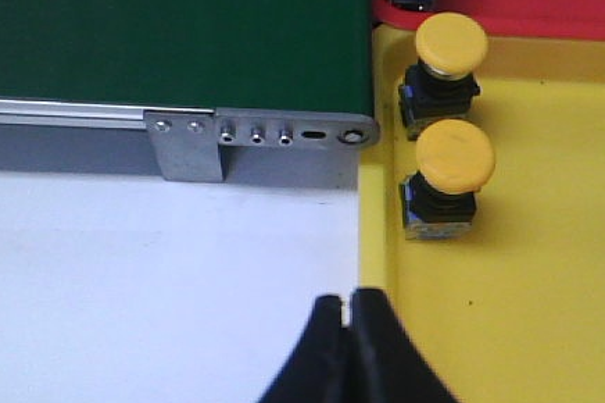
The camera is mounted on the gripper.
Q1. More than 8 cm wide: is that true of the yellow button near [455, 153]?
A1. no

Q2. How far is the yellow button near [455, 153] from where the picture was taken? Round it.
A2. 32 cm

